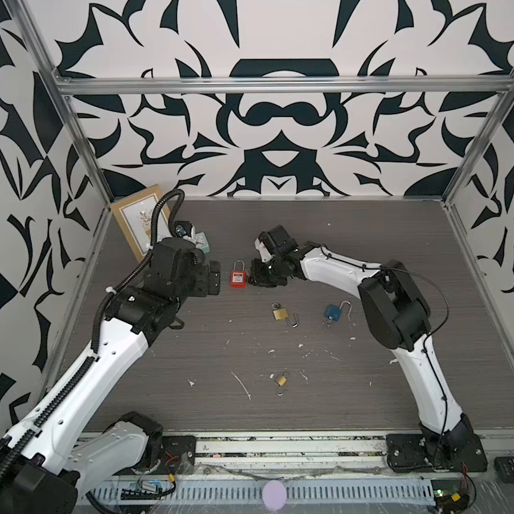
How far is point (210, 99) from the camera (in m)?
1.00
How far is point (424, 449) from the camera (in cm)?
74.3
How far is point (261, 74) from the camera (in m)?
0.96
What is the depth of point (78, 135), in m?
1.05
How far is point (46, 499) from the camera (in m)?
0.39
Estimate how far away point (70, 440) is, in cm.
42.6
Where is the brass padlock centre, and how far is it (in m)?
(280, 315), 0.962 m
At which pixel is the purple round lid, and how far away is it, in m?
(274, 495), 0.637 m
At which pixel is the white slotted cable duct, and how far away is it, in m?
(187, 492), 0.717 m
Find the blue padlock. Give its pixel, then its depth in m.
(333, 312), 0.964 m
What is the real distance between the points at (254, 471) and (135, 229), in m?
0.68
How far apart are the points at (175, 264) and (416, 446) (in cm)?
64.1
